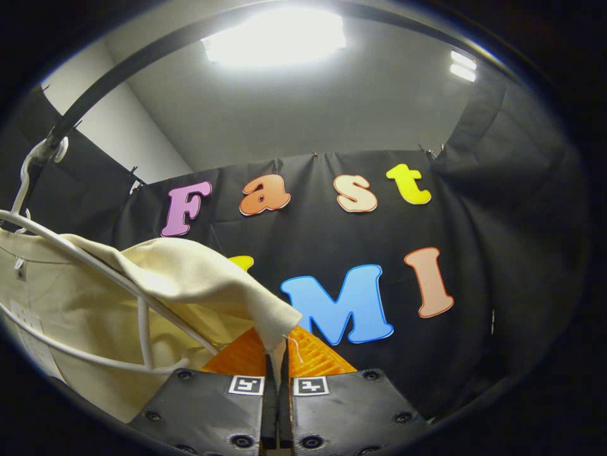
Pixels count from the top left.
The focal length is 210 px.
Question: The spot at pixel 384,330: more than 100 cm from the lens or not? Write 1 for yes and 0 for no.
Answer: 0

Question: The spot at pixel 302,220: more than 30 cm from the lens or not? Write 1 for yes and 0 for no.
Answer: 1

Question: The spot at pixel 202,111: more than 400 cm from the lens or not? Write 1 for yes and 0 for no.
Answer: 0

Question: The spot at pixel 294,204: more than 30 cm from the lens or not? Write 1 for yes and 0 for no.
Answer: 1

